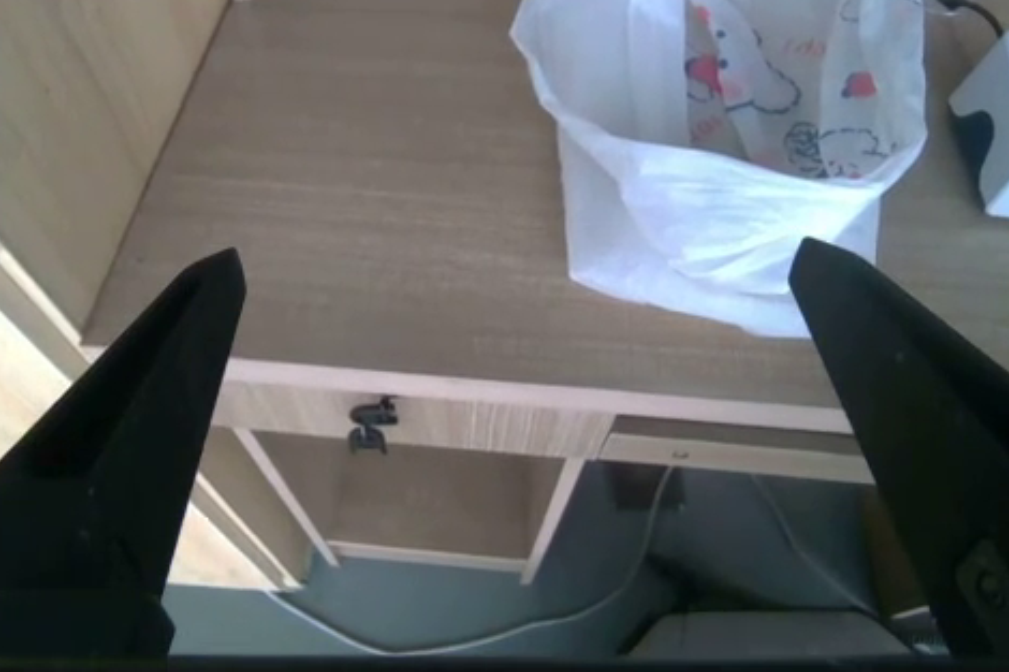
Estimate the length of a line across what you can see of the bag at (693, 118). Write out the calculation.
Physical size ≈ 18.8 cm
Endpoints: (557, 118), (924, 118)
Apparent size = 924 − 557 = 367 px
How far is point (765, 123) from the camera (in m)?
0.478
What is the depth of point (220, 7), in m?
0.546
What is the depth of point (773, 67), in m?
0.500
